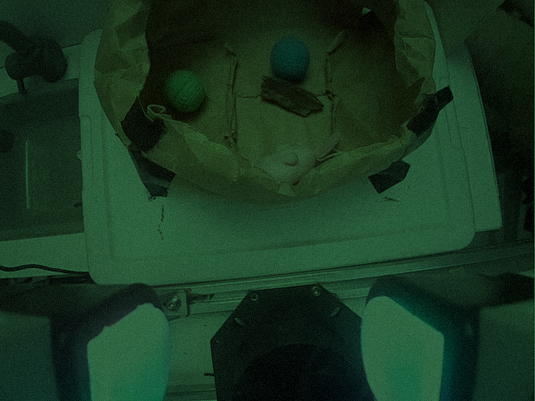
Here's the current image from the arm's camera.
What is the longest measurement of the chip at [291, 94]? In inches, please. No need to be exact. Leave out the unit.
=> 3
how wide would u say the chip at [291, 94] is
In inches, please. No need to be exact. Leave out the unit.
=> 1
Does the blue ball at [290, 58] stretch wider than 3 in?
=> no
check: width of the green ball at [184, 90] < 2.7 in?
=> yes
